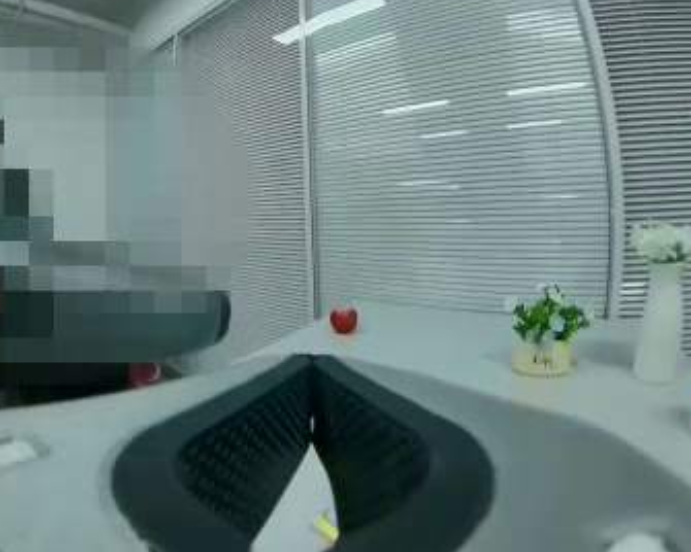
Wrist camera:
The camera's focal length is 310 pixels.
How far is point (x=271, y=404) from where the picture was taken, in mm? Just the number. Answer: 93
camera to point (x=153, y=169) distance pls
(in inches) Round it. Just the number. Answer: 75
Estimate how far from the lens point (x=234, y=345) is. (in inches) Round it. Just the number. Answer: 68
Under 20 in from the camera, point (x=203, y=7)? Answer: No.
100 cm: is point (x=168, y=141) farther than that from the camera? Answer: Yes.
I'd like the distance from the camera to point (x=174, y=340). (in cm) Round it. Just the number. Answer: 9
